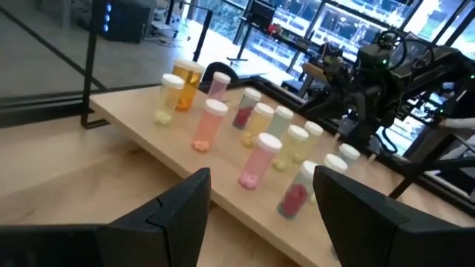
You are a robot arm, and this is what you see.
Measure the bottles located at <256, 159> for me, longest side.
[A] 31 mm
[B] 67 mm
Answer: B
narrower than 12 mm, the bottles located at <256, 159>?
[A] No
[B] Yes
Answer: A
Quick one: depth of the bottles located at <256, 159>?
[A] 52 mm
[B] 252 mm
[C] 115 mm
Answer: B
